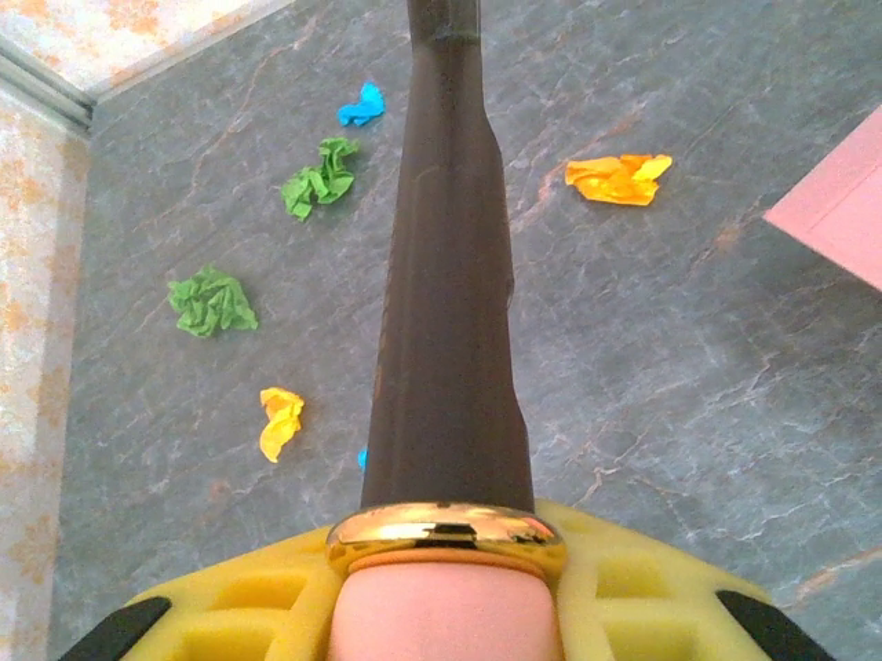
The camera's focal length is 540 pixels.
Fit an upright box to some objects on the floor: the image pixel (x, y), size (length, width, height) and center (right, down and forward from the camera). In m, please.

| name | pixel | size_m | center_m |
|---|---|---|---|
| yellow crumpled paper | [629, 179] | [0.059, 0.025, 0.024] | [0.105, -0.090, 0.328] |
| yellow crumpled paper | [283, 408] | [0.048, 0.030, 0.020] | [-0.111, 0.065, 0.376] |
| green crumpled paper | [328, 182] | [0.072, 0.036, 0.035] | [-0.089, -0.115, 0.409] |
| green crumpled paper | [211, 299] | [0.059, 0.058, 0.031] | [-0.175, -0.017, 0.420] |

